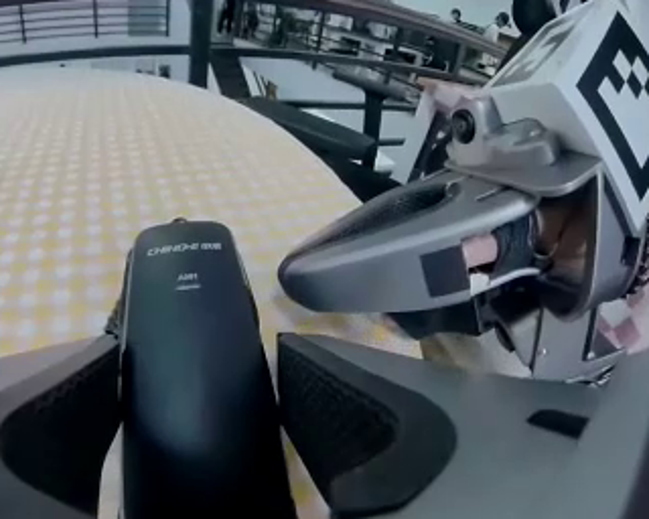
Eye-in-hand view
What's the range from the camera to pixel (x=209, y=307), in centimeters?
Approximately 11.6 centimeters
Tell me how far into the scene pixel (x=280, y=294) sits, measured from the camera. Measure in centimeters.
Approximately 20.0 centimeters
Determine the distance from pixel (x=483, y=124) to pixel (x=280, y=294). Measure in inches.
Approximately 5.8 inches
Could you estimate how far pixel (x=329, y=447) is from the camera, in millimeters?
Approximately 100 millimeters
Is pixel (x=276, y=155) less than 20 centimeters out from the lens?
No
